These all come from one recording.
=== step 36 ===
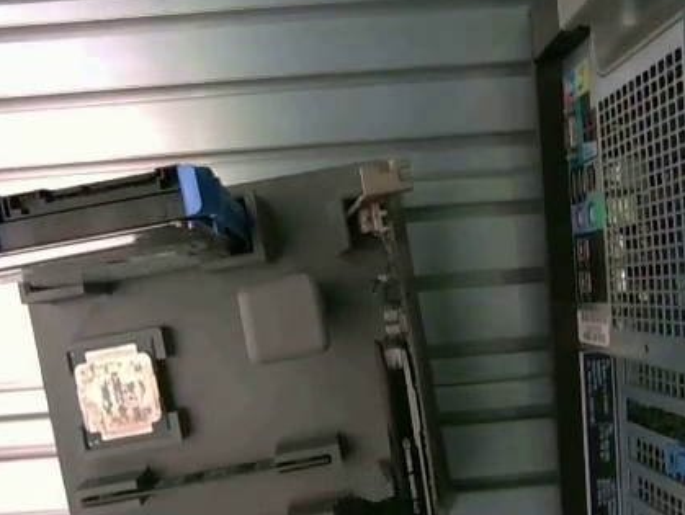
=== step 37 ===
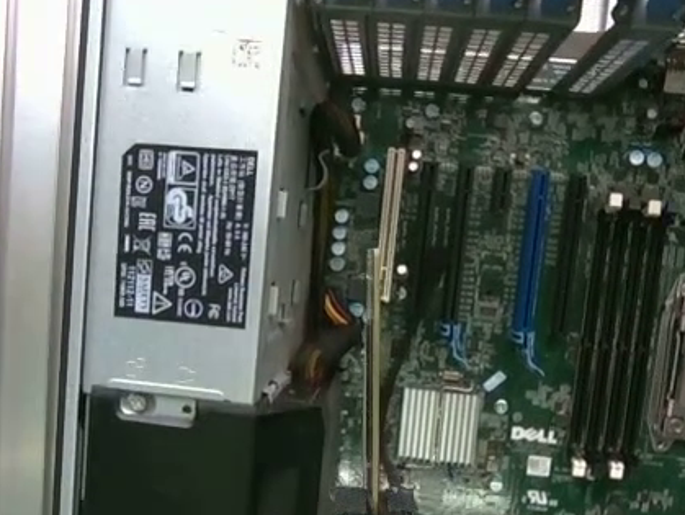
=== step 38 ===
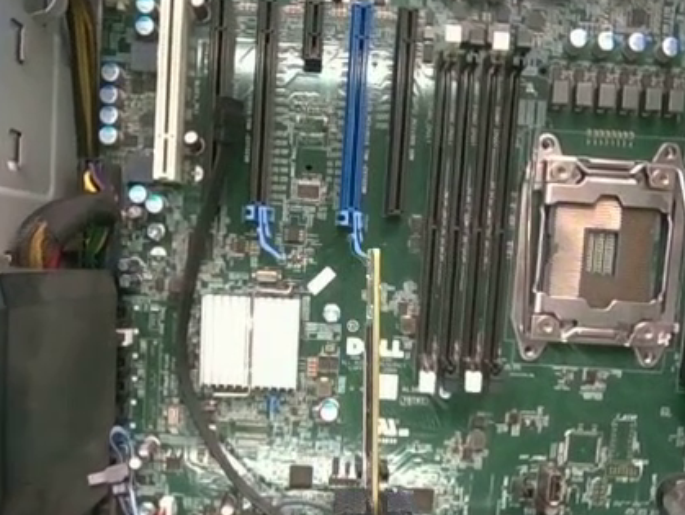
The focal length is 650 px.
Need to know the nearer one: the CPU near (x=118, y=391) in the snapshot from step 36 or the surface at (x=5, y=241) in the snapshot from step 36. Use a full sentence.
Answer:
I'd say the surface at (x=5, y=241) in the snapshot from step 36.
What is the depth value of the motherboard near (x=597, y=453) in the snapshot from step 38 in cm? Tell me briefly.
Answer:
It's roughly 29.9 cm from the lens.
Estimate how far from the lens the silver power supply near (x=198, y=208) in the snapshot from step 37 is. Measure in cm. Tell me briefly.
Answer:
It's about 23.6 cm away.
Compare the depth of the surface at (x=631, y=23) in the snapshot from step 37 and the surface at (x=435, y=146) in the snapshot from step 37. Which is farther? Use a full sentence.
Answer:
That would be the surface at (x=435, y=146) in the snapshot from step 37.
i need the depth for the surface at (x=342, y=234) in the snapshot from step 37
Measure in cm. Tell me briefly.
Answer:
About 37.0 cm.
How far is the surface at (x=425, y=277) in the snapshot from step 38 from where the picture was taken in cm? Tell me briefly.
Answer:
Close to 29.4 cm.
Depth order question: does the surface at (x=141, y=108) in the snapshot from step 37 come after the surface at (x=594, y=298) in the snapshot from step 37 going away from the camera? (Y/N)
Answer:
N
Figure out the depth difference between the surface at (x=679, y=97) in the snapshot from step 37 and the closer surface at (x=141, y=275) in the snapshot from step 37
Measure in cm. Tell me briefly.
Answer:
12.4 cm behind.
